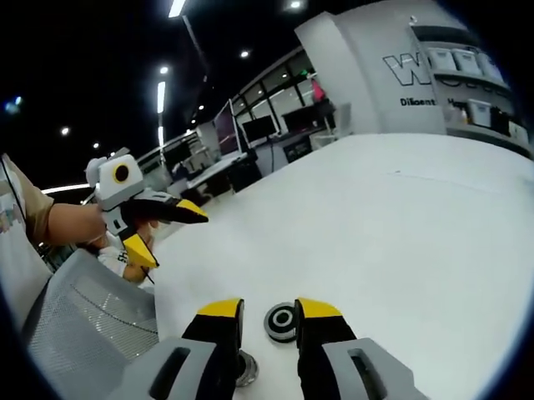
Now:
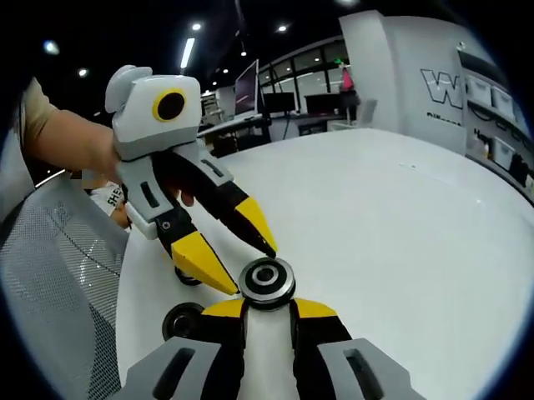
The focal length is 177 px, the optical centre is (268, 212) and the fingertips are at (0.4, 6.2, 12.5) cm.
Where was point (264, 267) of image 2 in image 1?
[281, 312]
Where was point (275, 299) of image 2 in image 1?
[290, 336]
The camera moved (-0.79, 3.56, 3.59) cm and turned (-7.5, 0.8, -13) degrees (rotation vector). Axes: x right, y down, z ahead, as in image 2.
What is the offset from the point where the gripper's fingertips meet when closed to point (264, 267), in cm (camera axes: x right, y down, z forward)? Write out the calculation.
Same point in image 1: (281, 312)
Lens distortion: too large to triangulate
Estimated depth ≈ 13.2 cm
Right of the camera ≈ -0.4 cm
Down from the camera ≈ 4.3 cm
From the fingertips = (right, down, depth) - fingertips = (-0.4, 4.3, 13.2) - (0.4, 6.2, 12.5) = (-0.8, -1.9, 0.7) cm
Would the fingertips close on that exact spot? no
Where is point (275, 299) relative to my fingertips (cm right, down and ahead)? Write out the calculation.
Same point in image 1: (290, 336)
Lens distortion: too large to triangulate
Estimated depth ≈ 11.1 cm
Right of the camera ≈ 0.4 cm
Down from the camera ≈ 6.0 cm
From the fingertips = (right, down, depth) - fingertips = (0.4, 6.0, 11.1) - (0.4, 6.2, 12.5) = (0.0, -0.2, -1.4) cm
Would the fingertips close on that exact spot? yes
